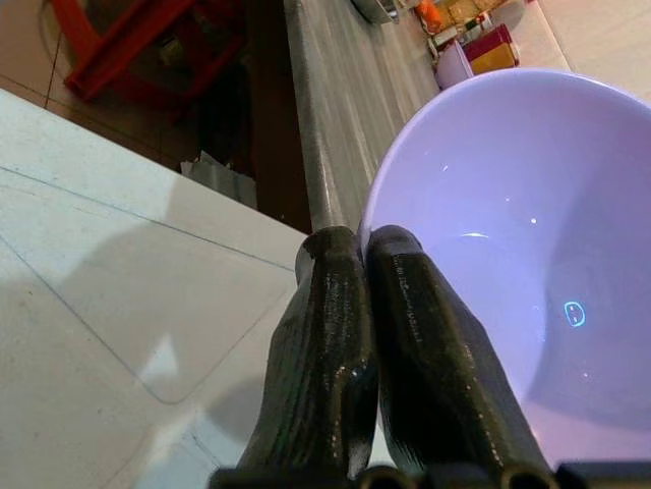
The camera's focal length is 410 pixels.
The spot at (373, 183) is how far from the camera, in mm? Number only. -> 95
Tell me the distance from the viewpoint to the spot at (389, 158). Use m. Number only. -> 0.094
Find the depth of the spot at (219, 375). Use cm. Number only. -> 16.0
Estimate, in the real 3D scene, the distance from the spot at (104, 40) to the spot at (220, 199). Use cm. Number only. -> 94.1
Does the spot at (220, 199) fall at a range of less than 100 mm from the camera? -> no
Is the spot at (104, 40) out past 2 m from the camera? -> no
